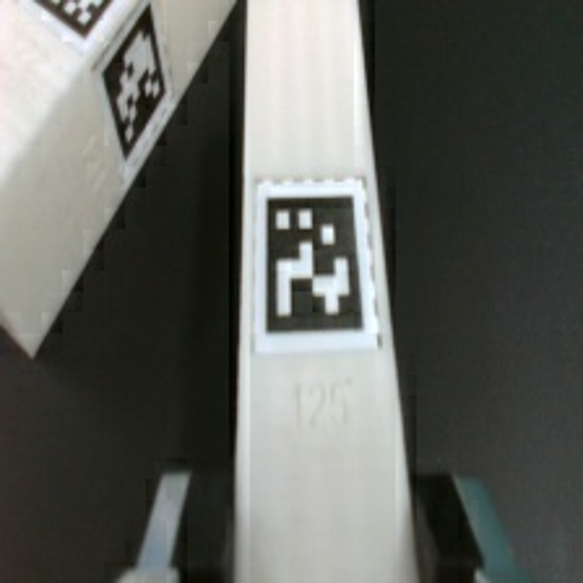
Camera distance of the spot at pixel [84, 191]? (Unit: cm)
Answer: about 11.8 cm
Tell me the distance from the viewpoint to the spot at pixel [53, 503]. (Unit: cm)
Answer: about 10.2 cm
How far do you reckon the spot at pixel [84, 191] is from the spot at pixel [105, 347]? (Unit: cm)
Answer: about 2.6 cm
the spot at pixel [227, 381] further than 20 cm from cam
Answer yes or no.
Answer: no
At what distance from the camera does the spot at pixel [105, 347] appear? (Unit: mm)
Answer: about 115 mm
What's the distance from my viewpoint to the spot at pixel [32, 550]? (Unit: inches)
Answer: about 3.9 in
